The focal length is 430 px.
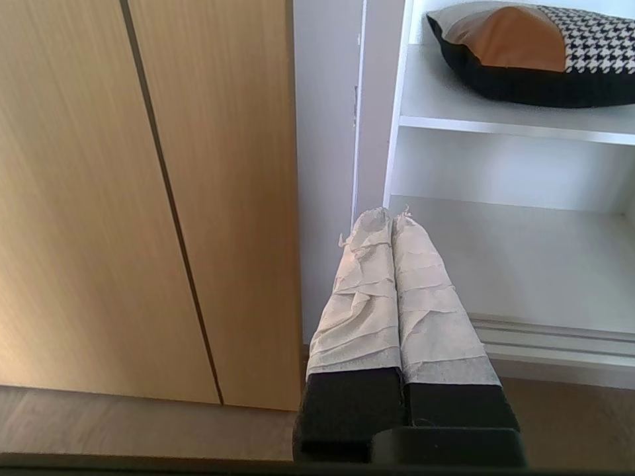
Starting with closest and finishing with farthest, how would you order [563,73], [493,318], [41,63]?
[41,63] < [563,73] < [493,318]

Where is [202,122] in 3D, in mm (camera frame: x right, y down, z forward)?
(-133, -135, 513)

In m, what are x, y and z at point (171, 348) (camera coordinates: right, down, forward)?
(-0.261, 0.200, 0.794)

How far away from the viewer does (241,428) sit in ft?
2.903

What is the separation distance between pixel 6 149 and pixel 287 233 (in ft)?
1.226

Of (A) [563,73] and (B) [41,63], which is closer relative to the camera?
(B) [41,63]

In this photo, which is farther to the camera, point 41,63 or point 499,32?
point 499,32

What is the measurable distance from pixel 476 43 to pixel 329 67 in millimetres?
310

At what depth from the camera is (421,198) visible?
137.1 cm

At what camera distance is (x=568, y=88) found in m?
0.707

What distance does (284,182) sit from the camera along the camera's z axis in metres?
0.549

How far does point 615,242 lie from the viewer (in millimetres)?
1175

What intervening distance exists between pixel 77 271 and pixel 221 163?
0.335 meters

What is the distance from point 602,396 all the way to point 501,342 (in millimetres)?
256

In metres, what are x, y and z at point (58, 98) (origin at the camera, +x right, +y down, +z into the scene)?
(-0.299, -0.162, 0.519)

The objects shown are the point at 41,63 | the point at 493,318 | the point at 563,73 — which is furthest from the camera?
the point at 493,318

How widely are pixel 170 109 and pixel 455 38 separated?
1.849 ft

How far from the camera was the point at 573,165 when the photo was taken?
1213 mm

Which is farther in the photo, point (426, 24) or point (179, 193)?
point (426, 24)

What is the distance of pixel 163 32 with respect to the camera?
18.02 inches

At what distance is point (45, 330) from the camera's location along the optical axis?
0.818m

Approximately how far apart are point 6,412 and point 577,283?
1356 millimetres

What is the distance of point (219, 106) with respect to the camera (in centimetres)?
49.8
